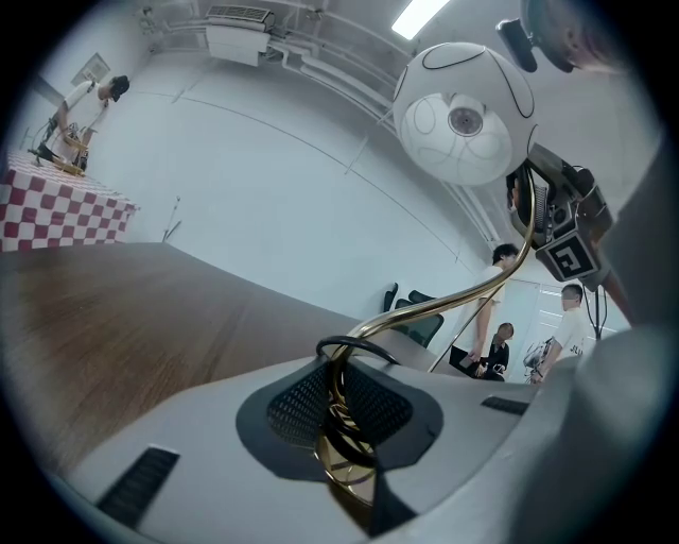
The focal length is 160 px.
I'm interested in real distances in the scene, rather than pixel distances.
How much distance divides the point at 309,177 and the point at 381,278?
1467mm

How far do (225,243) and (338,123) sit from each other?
1946mm

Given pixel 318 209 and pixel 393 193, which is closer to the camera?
pixel 318 209

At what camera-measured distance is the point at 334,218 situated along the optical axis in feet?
5.630

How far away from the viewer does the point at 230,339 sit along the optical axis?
0.698 feet

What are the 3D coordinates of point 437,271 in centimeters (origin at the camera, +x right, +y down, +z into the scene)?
(162.6, 1.6, 236.3)

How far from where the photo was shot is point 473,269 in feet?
9.185

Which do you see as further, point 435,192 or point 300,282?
point 435,192

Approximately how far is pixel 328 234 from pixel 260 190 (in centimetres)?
84.3

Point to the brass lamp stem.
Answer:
(451, 306)

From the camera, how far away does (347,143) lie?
65.19 inches

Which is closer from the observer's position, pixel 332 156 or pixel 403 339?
pixel 403 339

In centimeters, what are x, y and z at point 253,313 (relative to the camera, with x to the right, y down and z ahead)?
(-19.1, 9.8, 33.0)

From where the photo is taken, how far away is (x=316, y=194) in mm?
1619

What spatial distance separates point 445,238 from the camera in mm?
2362

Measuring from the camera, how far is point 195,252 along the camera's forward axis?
129.1 centimetres

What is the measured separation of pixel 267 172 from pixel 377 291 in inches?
73.31

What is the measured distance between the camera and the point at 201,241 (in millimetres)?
1298
